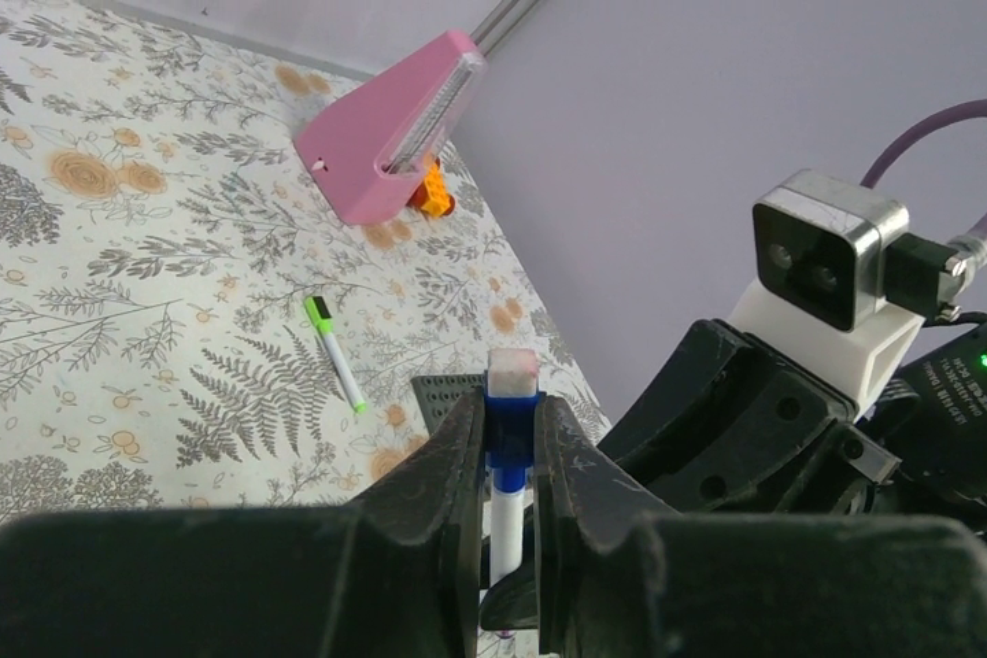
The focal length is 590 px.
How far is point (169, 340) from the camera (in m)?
0.399
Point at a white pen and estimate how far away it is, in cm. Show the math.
Pixel: (314, 305)
Opposite edges: (311, 296), (358, 413)
Span in the image = √((358 - 311)² + (413 - 296)²) = 126 px
True span ≈ 10.7 cm
Distance = focal length × true span / span in the image = 590 × 10.7 / 126 = 50.1 cm
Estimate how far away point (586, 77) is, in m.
0.789
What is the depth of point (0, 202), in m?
0.364
